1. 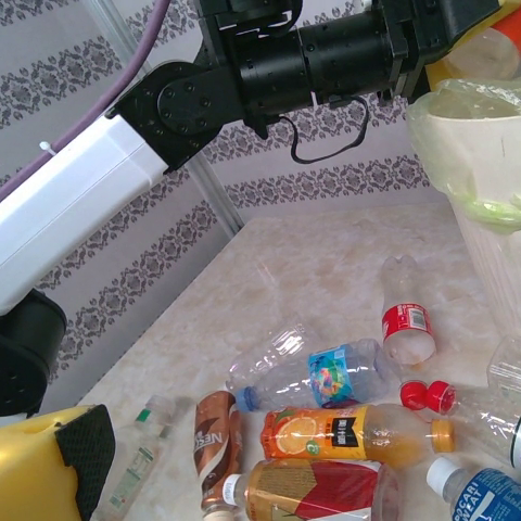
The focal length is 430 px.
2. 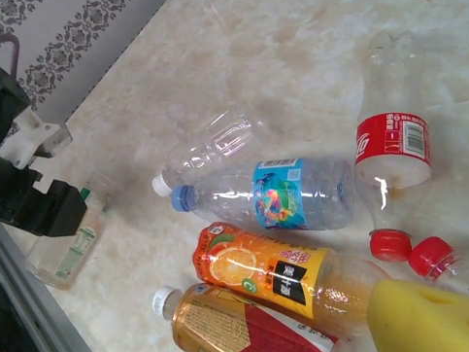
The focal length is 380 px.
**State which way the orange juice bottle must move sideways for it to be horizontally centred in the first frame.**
Left.

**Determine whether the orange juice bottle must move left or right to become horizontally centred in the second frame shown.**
Left.

